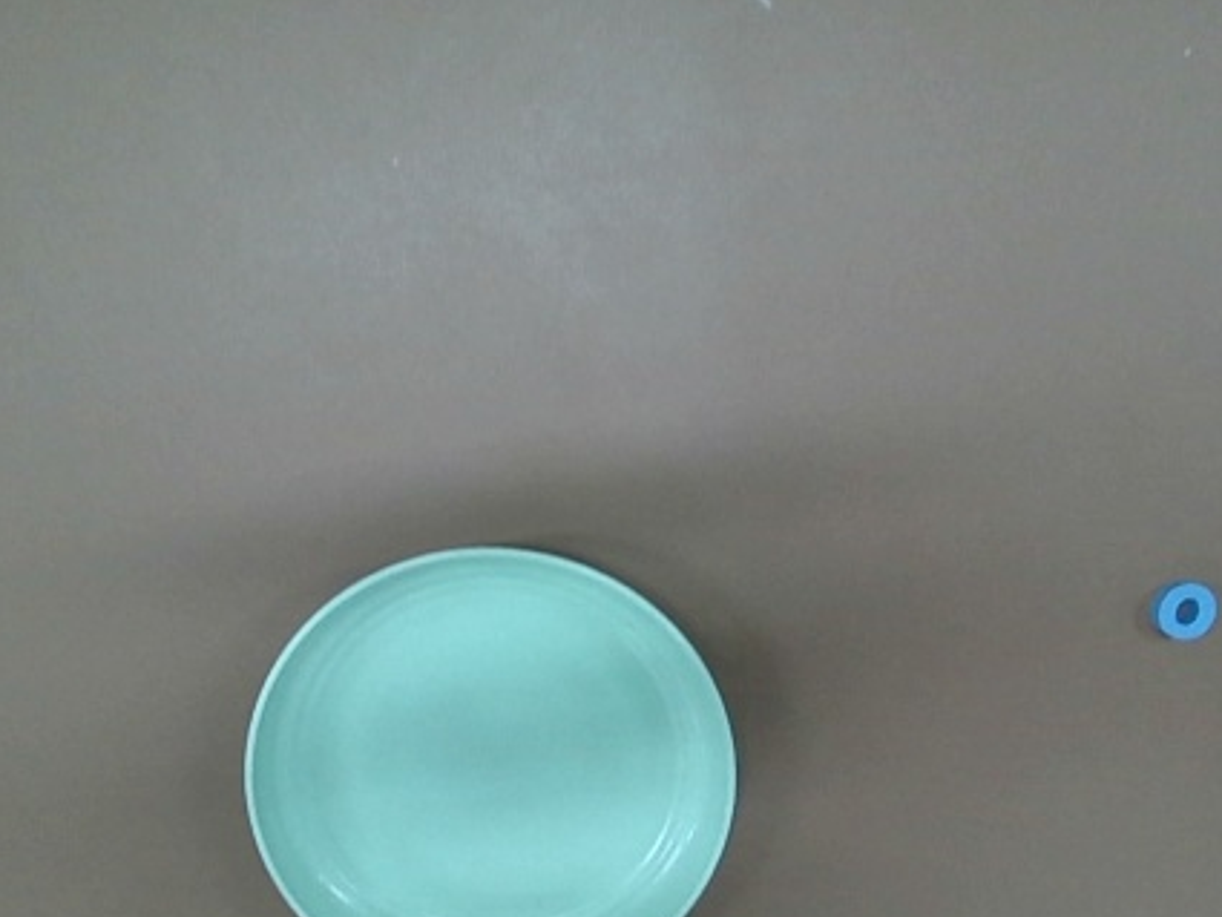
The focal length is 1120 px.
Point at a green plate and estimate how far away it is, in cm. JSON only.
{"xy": [493, 743], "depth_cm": 47.2}
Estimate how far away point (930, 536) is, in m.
0.462
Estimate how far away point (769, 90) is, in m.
0.419
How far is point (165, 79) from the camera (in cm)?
41.0
